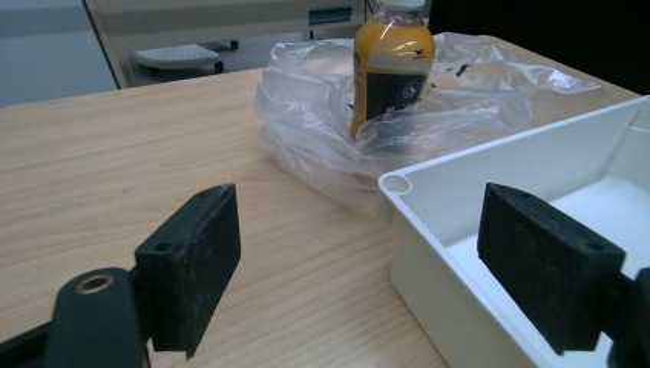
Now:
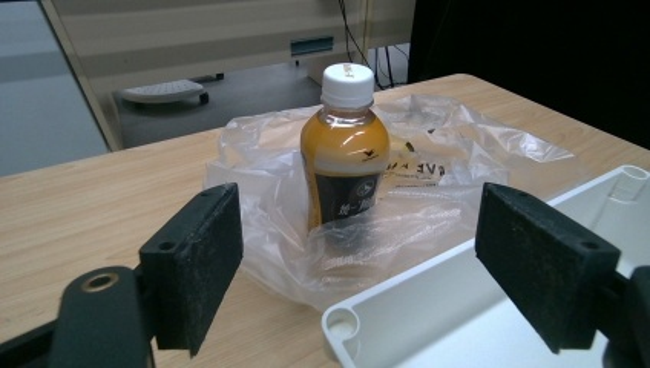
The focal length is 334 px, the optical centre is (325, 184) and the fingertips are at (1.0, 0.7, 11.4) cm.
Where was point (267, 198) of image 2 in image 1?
[317, 102]
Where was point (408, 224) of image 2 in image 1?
[452, 116]
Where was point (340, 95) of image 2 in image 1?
out of view
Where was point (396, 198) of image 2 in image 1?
[440, 95]
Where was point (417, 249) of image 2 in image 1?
[461, 137]
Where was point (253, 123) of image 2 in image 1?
[296, 50]
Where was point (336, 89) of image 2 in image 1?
out of view
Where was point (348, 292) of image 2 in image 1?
[399, 165]
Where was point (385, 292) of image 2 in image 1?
[433, 166]
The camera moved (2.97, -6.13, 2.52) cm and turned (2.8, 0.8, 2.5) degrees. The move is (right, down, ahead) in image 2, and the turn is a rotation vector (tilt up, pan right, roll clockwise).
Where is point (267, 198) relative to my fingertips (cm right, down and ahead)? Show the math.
In image 1: (317, 102)
Lens distortion: small
Without the rotation = (317, 102) rotated by (-2.8, -0.8, -2.5) degrees = (309, 120)
Shift in y = 120 - 198 = -78 px
Pixels from centre = 120 - 184 = -64 px
Depth = (focal length * move down - pixels from centre * move ahead) / shift = (334 * (-6.13) - (-64) * 2.52) / (-78) = (-2047.42 - (-161.28)) / (-78) = -1886.14 / (-78) = 24.2 cm
Right of the camera = (x - centre x) * depth / focal length = (267 - 325) * 24.2 / 334 = -4.2 cm
Down from the camera = (y - centre y) * depth / focal length = (198 - 184) * 24.2 / 334 = 1.0 cm
From the fingertips = (right, down, depth) - fingertips = (-4.2, 1.0, 24.2) - (1.0, 0.7, 11.4) = (-5.2, 0.3, 12.8) cm
Is that point where the fingertips would close? no
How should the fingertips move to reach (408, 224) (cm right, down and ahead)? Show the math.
In image 1: (452, 116)
Lens distortion: small
Without the rotation = (452, 116) rotated by (-2.8, -0.8, -2.5) degrees = (443, 128)
Shift in y = 128 - 224 = -96 px
Pixels from centre = 128 - 184 = -56 px
Depth = (focal length * move down - pixels from centre * move ahead) / shift = (334 * (-6.13) - (-56) * 2.52) / (-96) = (-2047.42 - (-141.12)) / (-96) = -1906.3 / (-96) = 19.9 cm
Right of the camera = (x - centre x) * depth / focal length = (408 - 325) * 19.9 / 334 = 4.9 cm
Down from the camera = (y - centre y) * depth / focal length = (224 - 184) * 19.9 / 334 = 2.4 cm
From the fingertips = (right, down, depth) - fingertips = (4.9, 2.4, 19.9) - (1.0, 0.7, 11.4) = (3.9, 1.7, 8.5) cm
Is that point where the fingertips would close? no
